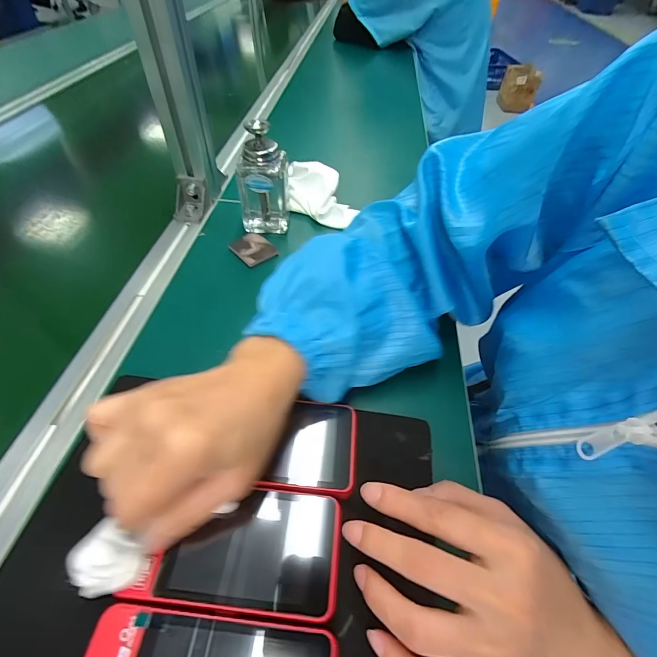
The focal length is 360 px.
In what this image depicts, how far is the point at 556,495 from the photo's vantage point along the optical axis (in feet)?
0.641

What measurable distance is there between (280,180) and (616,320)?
12.83 inches

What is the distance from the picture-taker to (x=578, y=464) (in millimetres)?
185

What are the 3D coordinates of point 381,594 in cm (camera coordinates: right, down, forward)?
(2.7, 13.5, 18.3)

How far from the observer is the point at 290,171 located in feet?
1.599

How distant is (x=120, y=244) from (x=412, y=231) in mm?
1973

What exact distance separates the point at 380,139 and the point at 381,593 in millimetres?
964

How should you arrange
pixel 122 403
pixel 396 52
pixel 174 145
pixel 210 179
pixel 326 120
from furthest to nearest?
pixel 396 52 > pixel 326 120 > pixel 210 179 > pixel 174 145 > pixel 122 403

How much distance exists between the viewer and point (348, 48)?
101.3cm

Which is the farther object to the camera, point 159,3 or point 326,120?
point 326,120

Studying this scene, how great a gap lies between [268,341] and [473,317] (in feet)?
0.636

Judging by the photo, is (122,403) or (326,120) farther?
(326,120)

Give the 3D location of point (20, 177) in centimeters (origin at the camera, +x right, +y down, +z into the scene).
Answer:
(-133.0, -65.4, 155.5)

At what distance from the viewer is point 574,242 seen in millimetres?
223

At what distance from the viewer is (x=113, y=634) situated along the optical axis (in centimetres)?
17.6

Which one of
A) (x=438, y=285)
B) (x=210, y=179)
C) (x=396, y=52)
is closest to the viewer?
(x=438, y=285)

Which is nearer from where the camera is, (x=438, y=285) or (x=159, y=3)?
(x=438, y=285)

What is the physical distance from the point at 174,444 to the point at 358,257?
173mm

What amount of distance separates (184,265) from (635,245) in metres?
0.380

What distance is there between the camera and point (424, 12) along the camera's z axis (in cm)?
95.1

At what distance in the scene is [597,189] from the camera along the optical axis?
20.2 centimetres

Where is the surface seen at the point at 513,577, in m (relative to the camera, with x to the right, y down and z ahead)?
(0.088, 0.119, 0.171)

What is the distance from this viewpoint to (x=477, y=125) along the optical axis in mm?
1217
